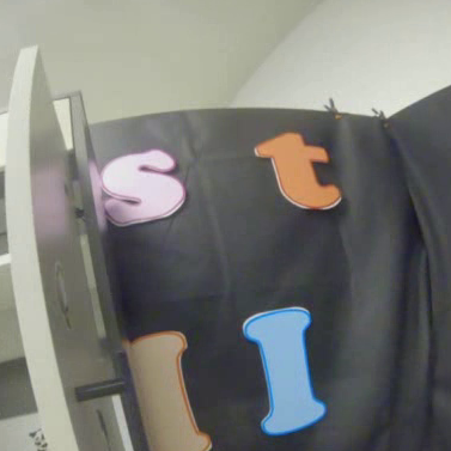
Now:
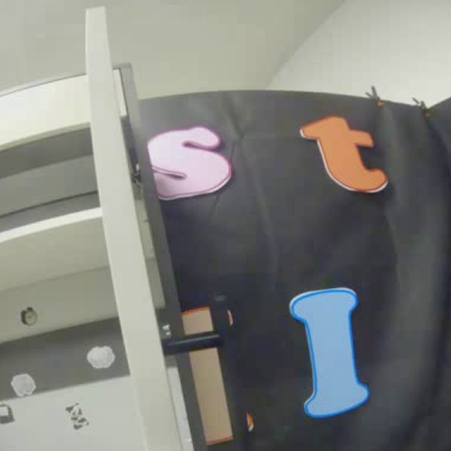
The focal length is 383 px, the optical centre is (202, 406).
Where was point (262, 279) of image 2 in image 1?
[215, 301]
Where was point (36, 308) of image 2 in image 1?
out of view
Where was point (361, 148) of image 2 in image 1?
[316, 164]
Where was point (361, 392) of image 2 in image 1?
[318, 409]
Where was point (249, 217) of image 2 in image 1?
[203, 239]
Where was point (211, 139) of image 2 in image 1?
[166, 162]
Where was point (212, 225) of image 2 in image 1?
[166, 249]
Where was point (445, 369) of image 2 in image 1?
[403, 381]
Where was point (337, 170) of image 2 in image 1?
[291, 188]
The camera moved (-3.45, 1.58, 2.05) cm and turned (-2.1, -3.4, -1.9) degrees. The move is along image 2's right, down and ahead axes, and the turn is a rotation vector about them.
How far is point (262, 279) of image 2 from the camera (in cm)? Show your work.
In image 1: (215, 301)
Lens distortion: too large to triangulate
Estimated depth ≈ 62.1 cm
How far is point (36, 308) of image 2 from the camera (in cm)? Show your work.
In image 1: out of view, so can't triangulate
Estimated depth ≈ 56.7 cm
